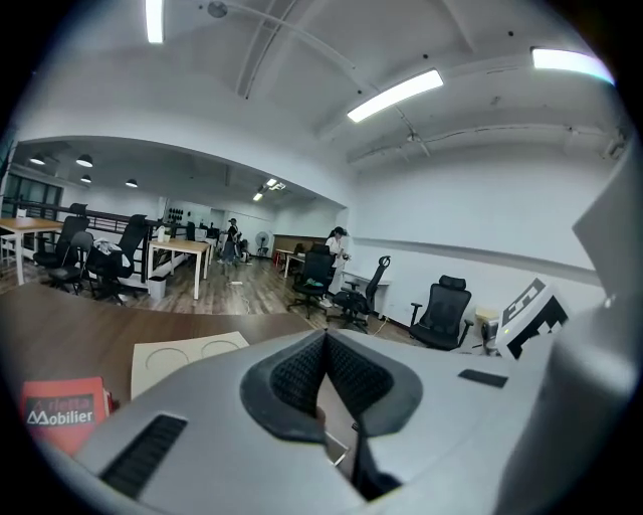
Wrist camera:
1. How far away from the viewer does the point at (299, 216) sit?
Roughly 16.6ft.
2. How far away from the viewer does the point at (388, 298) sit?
Roughly 8.1ft.
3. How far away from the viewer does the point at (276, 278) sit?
Roughly 13.0ft.
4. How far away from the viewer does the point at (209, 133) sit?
Roughly 4.9ft.
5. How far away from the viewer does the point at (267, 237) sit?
Roughly 17.8ft.
